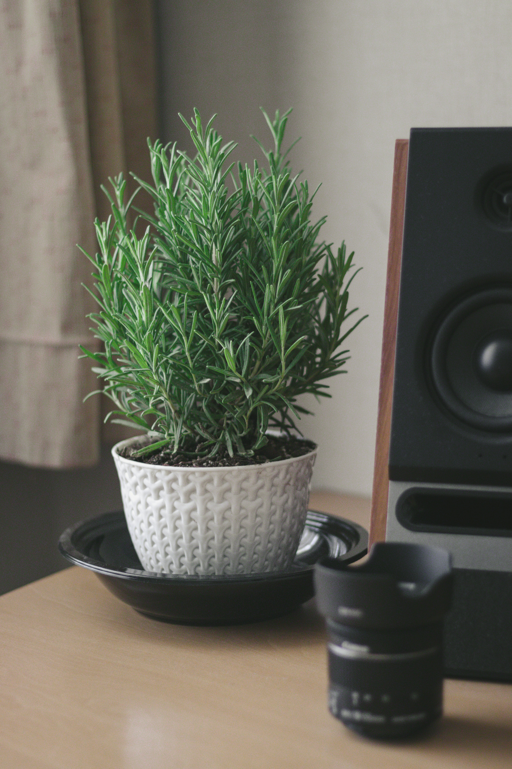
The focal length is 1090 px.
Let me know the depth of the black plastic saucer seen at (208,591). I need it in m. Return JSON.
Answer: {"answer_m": 0.672}
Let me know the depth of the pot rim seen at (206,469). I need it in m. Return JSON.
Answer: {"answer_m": 0.687}
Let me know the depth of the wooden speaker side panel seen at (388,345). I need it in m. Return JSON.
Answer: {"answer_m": 0.696}
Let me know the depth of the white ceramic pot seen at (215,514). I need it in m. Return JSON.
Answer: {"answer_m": 0.696}
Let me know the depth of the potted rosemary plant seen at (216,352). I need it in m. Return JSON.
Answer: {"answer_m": 0.687}
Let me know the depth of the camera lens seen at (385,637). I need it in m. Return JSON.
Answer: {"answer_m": 0.562}
